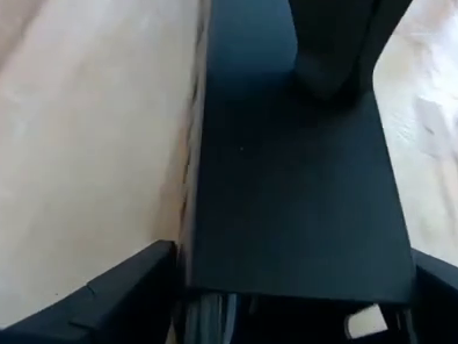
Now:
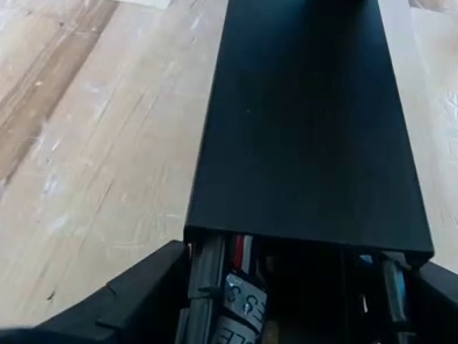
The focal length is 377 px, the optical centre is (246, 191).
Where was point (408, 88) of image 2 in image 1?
hidden
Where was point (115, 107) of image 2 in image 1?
[44, 124]
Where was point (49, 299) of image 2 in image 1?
out of view
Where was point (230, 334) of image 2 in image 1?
moved
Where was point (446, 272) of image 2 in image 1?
on the gripper
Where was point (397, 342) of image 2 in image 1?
on the gripper
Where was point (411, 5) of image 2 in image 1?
hidden
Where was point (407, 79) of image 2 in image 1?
hidden
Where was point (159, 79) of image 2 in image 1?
[98, 91]
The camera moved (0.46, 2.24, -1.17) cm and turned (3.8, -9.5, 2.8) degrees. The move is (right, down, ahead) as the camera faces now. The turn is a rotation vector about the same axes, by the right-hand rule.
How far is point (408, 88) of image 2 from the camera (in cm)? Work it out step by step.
Same point in image 1: hidden, so can't triangulate
Depth by eye ≈ 17.4 cm
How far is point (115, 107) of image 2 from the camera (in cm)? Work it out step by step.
Same point in image 1: (44, 124)
Lens distortion: small
With the camera's turn undone = (44, 124) rotated by (-3.8, 9.5, -2.8) degrees = (118, 161)
Disparity in y = 161 - 107 = 54 px
Pixels from centre = 161 - 191 = -30 px
Depth = (focal length × move down - pixels from centre × move ahead) / disparity = (377 × 2.24 - (-30) × (-1.17)) / 54 = (844.48 - 35.1) / 54 = 809.38 / 54 = 15.0 cm
